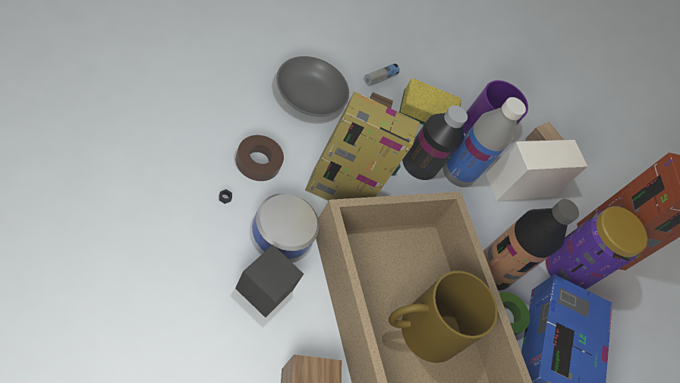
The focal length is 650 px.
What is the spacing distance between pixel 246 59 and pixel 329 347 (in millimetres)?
468

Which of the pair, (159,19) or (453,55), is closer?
(159,19)

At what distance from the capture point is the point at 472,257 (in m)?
0.875

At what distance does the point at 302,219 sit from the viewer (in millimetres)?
855

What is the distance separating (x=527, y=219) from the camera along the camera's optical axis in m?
0.842

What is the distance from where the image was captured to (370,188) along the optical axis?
0.874 m

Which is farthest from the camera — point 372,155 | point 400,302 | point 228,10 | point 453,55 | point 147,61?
point 453,55

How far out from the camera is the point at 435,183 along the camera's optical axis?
1.005 metres

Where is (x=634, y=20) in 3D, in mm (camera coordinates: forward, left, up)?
(1428, -648, 376)

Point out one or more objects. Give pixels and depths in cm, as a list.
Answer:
- bottle (436,143): 92.8 cm
- battery (382,74): 106.7 cm
- mug (458,310): 87.2 cm
- sponge (426,101): 104.5 cm

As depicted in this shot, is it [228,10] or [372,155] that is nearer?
[372,155]

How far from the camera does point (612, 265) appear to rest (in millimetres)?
896

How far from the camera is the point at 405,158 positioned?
99.7cm

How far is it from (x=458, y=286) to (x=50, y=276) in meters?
0.496

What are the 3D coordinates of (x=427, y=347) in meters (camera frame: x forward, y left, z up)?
(0.815, -0.110, -0.196)

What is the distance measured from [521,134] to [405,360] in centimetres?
48.7

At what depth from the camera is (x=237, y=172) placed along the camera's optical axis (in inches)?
35.52

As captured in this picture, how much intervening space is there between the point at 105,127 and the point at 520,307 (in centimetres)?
62.2
